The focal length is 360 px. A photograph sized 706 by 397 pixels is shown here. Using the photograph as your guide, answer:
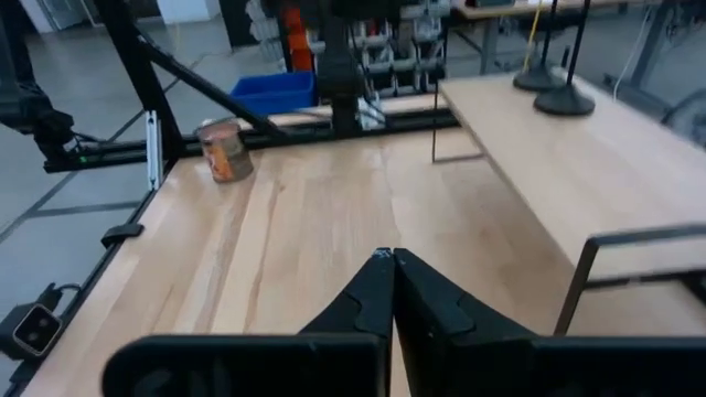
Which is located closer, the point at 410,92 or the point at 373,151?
the point at 373,151

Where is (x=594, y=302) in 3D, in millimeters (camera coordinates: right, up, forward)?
(261, -110, 387)

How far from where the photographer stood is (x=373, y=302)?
7.0 centimetres

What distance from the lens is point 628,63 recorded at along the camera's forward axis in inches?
109.62

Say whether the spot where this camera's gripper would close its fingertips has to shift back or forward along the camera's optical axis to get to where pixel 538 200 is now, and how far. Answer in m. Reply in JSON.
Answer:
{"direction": "forward", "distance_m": 0.200}

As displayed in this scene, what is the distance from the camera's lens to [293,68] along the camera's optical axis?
2.833m

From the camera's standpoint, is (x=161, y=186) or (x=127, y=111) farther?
(x=127, y=111)

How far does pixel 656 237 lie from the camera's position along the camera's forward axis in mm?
220

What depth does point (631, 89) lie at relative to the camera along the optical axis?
266.8cm

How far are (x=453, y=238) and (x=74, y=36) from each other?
270.27 inches

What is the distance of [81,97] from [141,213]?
4.075 metres

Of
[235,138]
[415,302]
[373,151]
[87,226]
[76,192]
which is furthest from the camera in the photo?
[76,192]

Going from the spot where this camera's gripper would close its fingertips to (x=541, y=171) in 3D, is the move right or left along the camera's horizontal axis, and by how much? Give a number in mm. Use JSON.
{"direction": "right", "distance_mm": 168}

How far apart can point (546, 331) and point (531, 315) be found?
21 mm

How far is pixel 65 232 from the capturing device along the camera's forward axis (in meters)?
2.099

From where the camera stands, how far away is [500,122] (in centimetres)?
43.1

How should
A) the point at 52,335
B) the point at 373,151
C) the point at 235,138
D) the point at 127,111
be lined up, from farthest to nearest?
the point at 127,111 > the point at 373,151 > the point at 235,138 > the point at 52,335

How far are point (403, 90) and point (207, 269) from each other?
2.106 meters

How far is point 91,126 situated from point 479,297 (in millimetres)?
3717

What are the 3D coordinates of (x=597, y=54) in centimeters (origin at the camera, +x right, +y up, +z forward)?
(221.2, 134.7, 322.8)

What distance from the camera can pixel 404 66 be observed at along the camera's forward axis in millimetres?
2293

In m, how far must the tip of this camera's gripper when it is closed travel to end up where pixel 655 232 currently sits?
0.211

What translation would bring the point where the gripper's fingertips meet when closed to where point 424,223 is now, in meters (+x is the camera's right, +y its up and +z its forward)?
(0.089, -0.013, 0.410)

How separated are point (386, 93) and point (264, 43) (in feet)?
3.650

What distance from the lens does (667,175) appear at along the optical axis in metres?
0.317

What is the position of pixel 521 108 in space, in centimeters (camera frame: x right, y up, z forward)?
(21.2, 11.9, 45.5)

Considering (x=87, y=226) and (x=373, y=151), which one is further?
(x=87, y=226)
